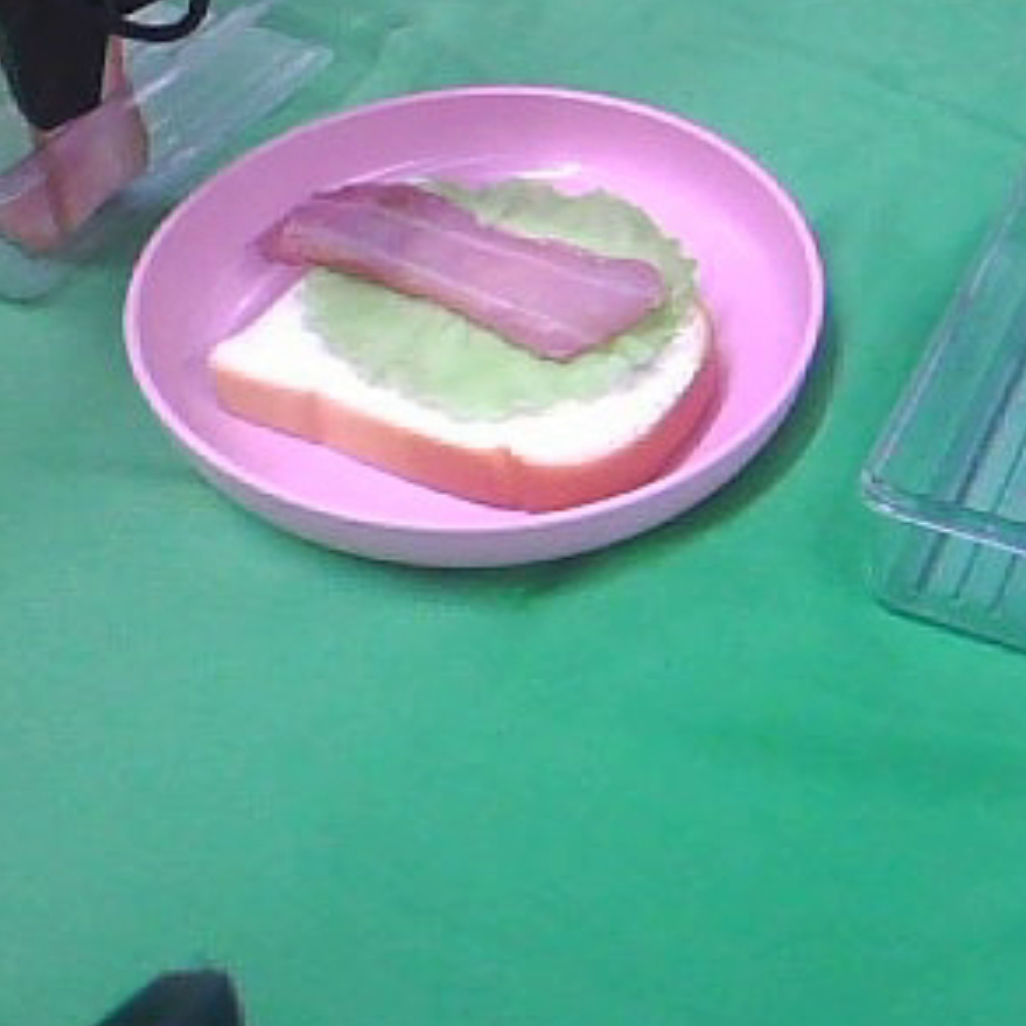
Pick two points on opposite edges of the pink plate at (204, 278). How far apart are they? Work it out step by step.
Actual span ≈ 20.1 cm
Opposite edges: (127, 327), (817, 327)
Span in pixels = 817 - 127 = 690 px
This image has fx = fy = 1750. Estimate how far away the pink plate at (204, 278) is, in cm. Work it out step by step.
Distance = focal length * actual span / span in pixels = 1750 * 20.1 / 690 = 51.0 cm
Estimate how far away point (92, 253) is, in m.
0.576
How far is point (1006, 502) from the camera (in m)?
0.501
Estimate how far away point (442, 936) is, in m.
0.409
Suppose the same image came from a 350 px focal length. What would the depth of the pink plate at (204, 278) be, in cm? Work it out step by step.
Distance = focal length * actual span / span in pixels = 350 * 20.1 / 690 = 10.2 cm
